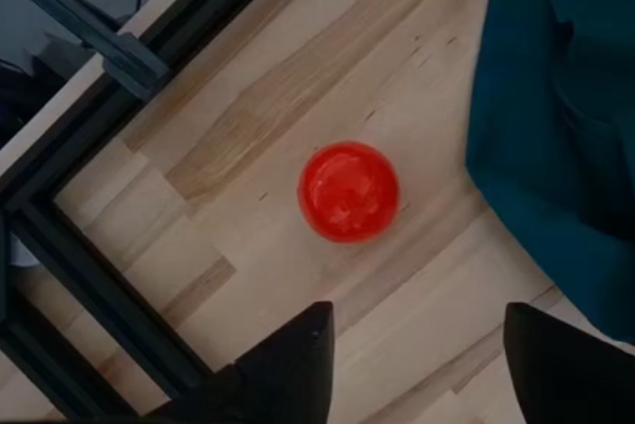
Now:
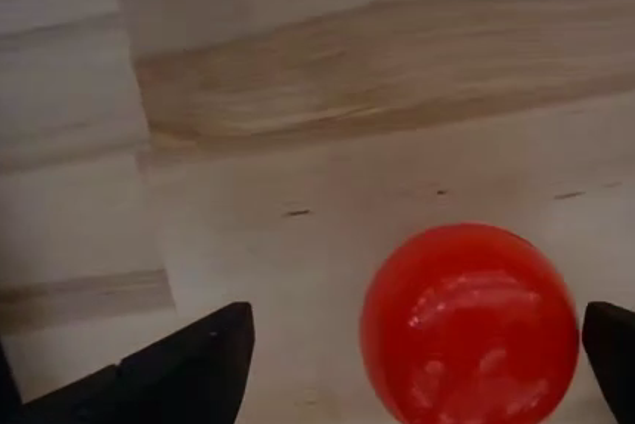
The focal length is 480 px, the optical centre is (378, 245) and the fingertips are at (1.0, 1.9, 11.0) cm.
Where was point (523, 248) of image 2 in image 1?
[348, 142]
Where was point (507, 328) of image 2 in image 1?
[351, 175]
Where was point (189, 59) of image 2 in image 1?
[184, 162]
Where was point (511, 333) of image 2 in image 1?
[354, 175]
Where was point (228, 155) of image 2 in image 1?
[221, 190]
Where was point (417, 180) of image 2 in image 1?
[302, 149]
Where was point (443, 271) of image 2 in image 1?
[315, 167]
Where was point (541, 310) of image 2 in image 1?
[363, 163]
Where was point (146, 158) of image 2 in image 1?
[190, 212]
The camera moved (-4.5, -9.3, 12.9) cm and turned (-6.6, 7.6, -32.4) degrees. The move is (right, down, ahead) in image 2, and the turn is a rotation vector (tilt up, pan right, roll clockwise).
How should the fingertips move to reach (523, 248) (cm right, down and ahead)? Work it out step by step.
In image 1: (348, 142)
Lens distortion: small
Corrected for the turn = (348, 142) rotated by (6.6, -7.6, 32.4) degrees = (363, 66)
Parallax in y = 66 − 248 = -182 px
Pixels from centre = 66 − 245 = -179 px
Depth = (focal length × move down − pixels from centre × move ahead) ÷ parallax = (480 × (-9.3) − (-179) × 12.9) ÷ (-182) = (-4464 − (-2309.1)) ÷ (-182) = -2154.9 ÷ (-182) = 11.8 cm
Right of the camera = (x − centre x) × depth ÷ focal length = (523 − 378) × 11.8 ÷ 480 = 3.6 cm
Down from the camera = (y − centre y) × depth ÷ focal length = (248 − 245) × 11.8 ÷ 480 = 0.1 cm
From the fingertips = (right, down, depth) − fingertips = (3.6, 0.1, 11.8) − (1.0, 1.9, 11.0) = (2.6, -1.8, 0.8) cm
Between the fingers? maybe
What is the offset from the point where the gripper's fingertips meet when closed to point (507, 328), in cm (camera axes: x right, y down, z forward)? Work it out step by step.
In image 1: (351, 175)
Lens distortion: small
Corrected for the turn = (351, 175) rotated by (6.6, -7.6, 32.4) degrees = (347, 97)
Parallax in y = 97 − 328 = -231 px
Pixels from centre = 97 − 245 = -148 px
Depth = (focal length × move down − pixels from centre × move ahead) ÷ parallax = (480 × (-9.3) − (-148) × 12.9) ÷ (-231) = (-4464 − (-1909.2)) ÷ (-231) = -2554.8 ÷ (-231) = 11.1 cm
Right of the camera = (x − centre x) × depth ÷ focal length = (507 − 378) × 11.1 ÷ 480 = 3.0 cm
Down from the camera = (y − centre y) × depth ÷ focal length = (328 − 245) × 11.1 ÷ 480 = 1.9 cm
From the fingertips = (right, down, depth) − fingertips = (3.0, 1.9, 11.1) − (1.0, 1.9, 11.0) = (2.0, 0.0, 0.1) cm
Between the fingers? yes
